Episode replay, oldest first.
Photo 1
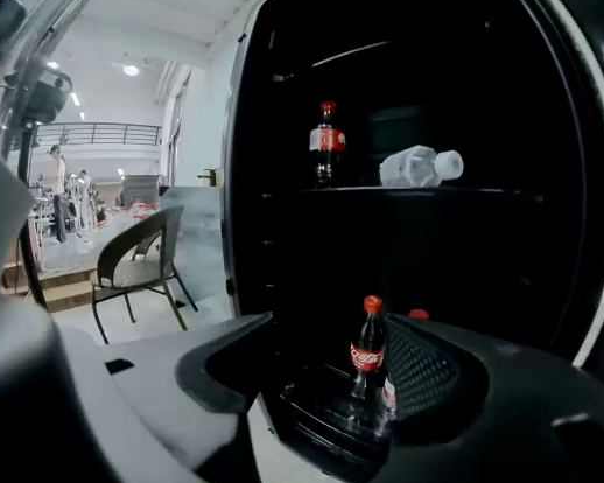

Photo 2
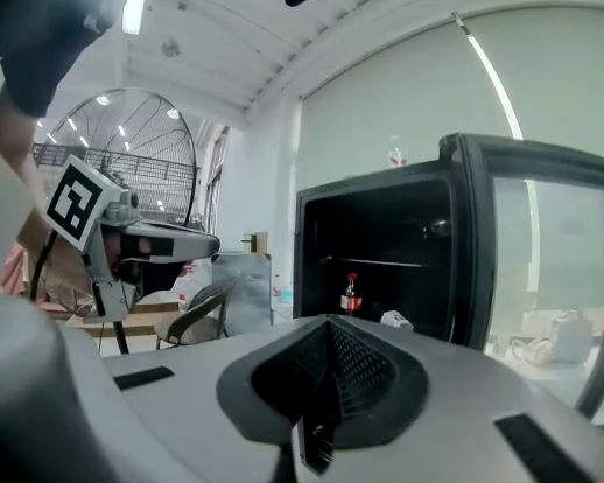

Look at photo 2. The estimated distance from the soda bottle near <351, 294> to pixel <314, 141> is 1683 mm.
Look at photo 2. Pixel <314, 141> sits 1667 mm from the camera.
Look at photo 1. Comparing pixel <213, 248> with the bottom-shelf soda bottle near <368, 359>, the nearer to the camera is the bottom-shelf soda bottle near <368, 359>.
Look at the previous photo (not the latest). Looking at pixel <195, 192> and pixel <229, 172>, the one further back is pixel <195, 192>.
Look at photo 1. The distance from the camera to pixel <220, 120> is 1508 mm.
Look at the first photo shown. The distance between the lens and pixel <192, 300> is 1084 mm.
